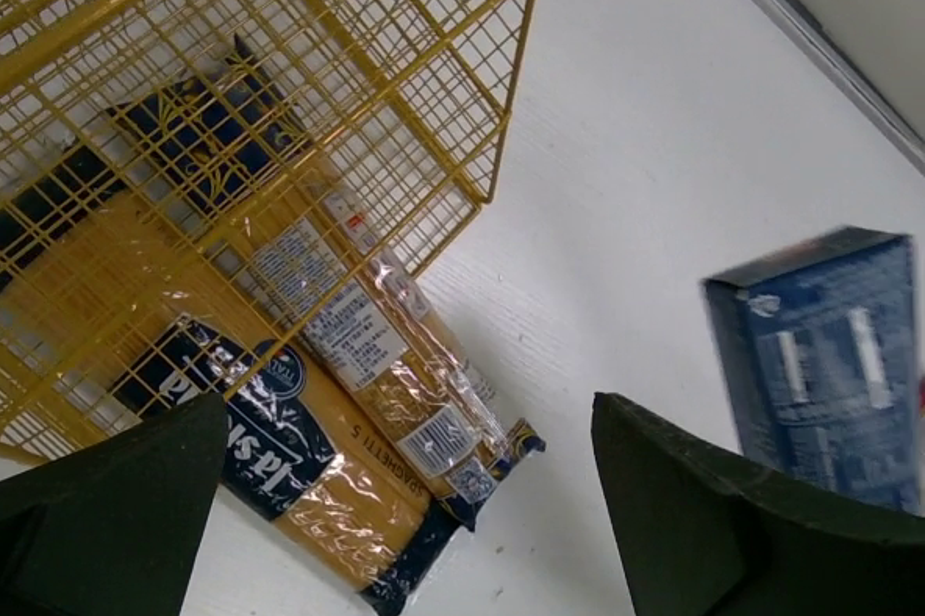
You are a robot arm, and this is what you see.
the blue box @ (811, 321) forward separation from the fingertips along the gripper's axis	3.1 inches
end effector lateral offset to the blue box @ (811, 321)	6.3 inches right
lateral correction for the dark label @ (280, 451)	left
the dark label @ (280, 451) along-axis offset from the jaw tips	2.6 inches
